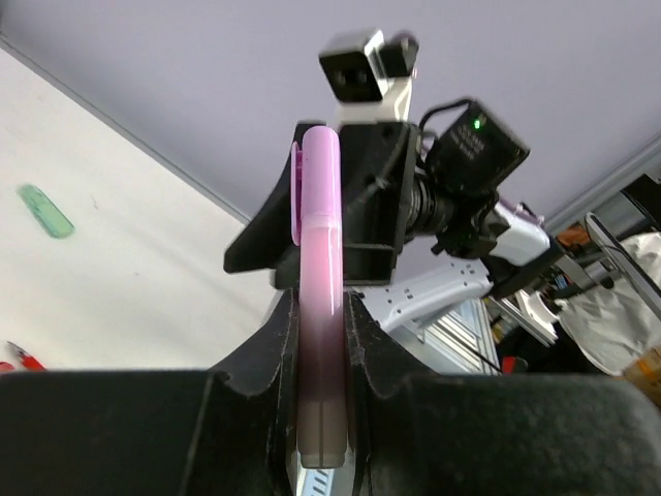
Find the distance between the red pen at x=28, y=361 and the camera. About 38.9 cm.
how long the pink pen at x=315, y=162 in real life About 11.4 cm.
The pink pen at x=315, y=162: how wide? About 1.4 cm.
